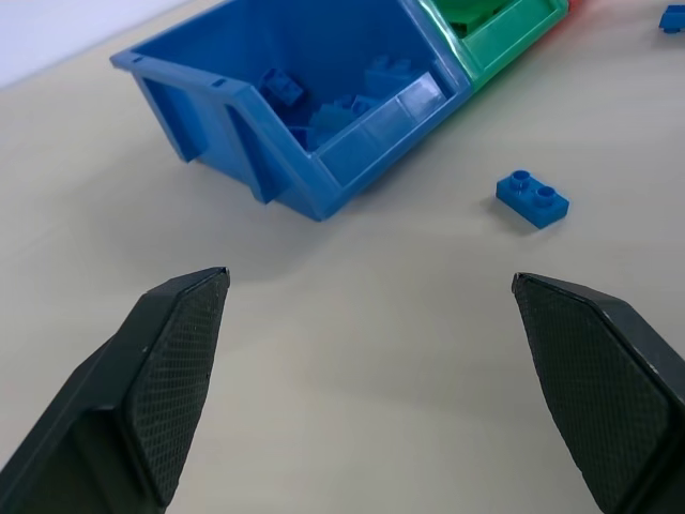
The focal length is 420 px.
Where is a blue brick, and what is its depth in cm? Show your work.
Pixel: (536, 200)
Endpoints: (505, 179), (560, 219)
Span in the image = √((560 − 505)² + (219 − 179)²) = 68 px
True span ≈ 3.3 cm
Distance = focal length × true span / span in the image = 420 × 3.3 / 68 = 20.4 cm
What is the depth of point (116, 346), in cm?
6.4
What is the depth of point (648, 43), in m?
0.299
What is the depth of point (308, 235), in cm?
23.8
